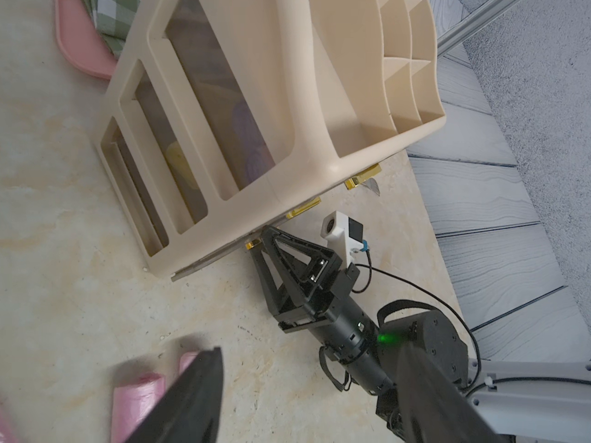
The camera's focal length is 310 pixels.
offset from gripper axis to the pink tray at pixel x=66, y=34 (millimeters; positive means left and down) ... (+250, -72)
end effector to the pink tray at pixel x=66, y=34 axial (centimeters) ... 29.8
